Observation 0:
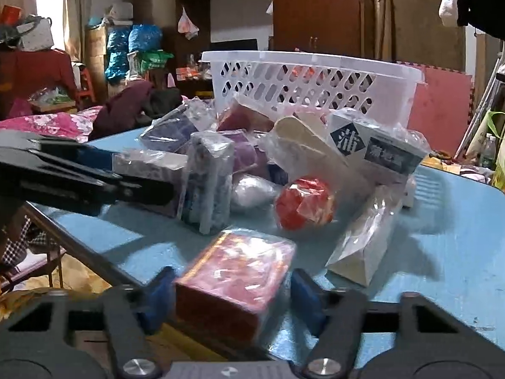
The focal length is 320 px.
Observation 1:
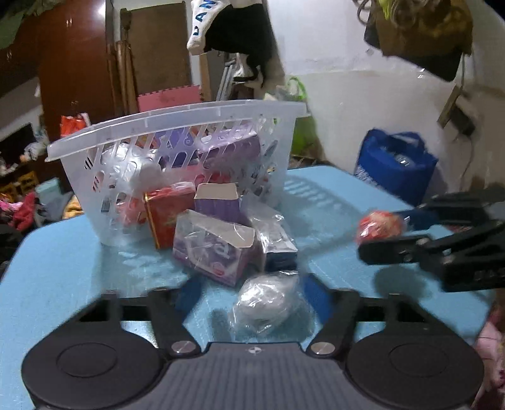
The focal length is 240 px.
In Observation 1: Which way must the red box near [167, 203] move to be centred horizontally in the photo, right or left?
right
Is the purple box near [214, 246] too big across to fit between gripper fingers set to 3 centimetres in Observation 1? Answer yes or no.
Yes.
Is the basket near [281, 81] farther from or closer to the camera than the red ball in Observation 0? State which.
farther
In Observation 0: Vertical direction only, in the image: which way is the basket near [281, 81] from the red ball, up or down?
up
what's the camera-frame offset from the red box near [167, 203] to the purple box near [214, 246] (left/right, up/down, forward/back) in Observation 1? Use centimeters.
right by 5.0, down by 3.6, back by 3.4
